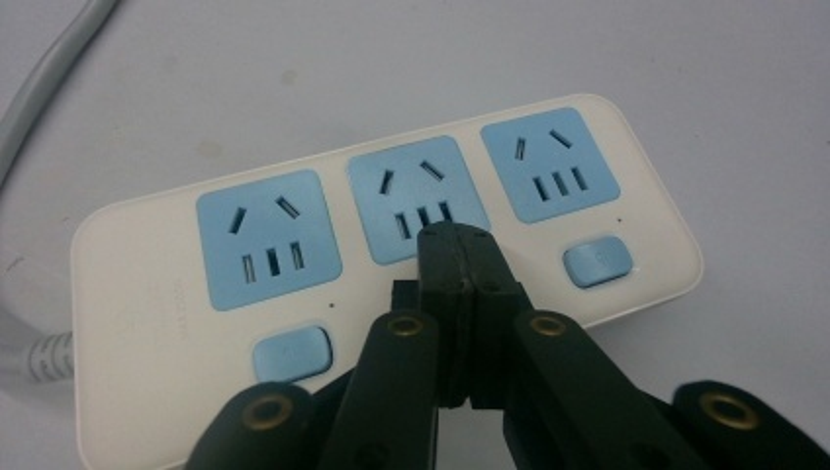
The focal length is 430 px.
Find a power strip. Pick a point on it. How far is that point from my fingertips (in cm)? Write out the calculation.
Where the fingertips would meet: at (447, 259), depth ≈ 11.2 cm
Power strip: at (237, 269), depth ≈ 11.0 cm
Ahead = object depth - fingertip depth = 11.0 - 11.2 = -0.2 cm
Right of the fingertips ≈ -5.5 cm
Down from the fingertips ≈ 0.2 cm
Straight-line distance = √(ahead² + right² + down²) = √((-0.2)² + (-5.5)² + 0.2²) = 5.5 cm
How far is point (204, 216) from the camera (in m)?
0.12
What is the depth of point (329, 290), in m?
0.11
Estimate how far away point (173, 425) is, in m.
0.10
